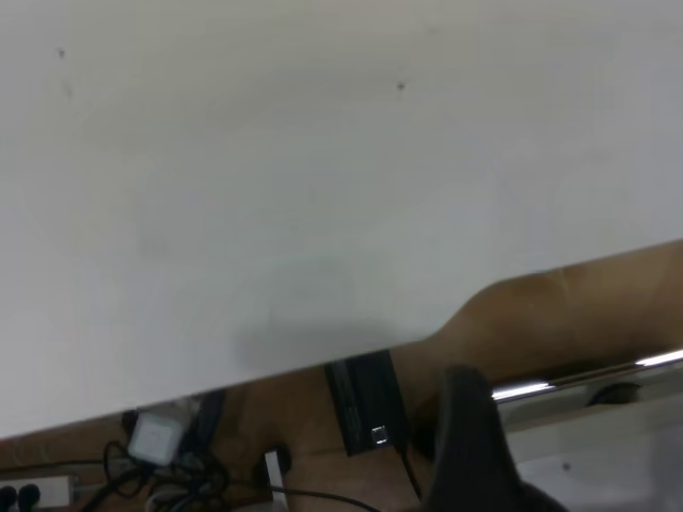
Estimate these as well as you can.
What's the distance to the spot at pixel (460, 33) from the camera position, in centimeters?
~41.9 cm

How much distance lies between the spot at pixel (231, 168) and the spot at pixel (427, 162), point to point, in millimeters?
~124 mm

